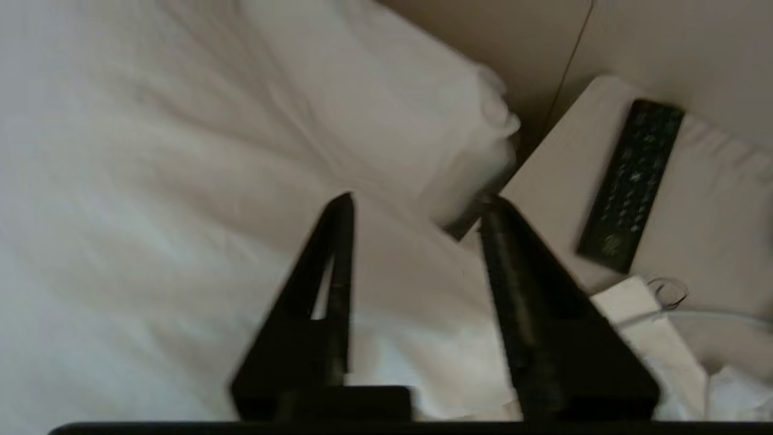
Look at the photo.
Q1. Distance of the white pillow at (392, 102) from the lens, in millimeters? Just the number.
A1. 381

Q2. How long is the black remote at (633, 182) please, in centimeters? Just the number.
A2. 18.4

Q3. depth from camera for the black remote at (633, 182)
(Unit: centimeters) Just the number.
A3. 39.7

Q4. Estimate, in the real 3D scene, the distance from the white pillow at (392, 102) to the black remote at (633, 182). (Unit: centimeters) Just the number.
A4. 26.0

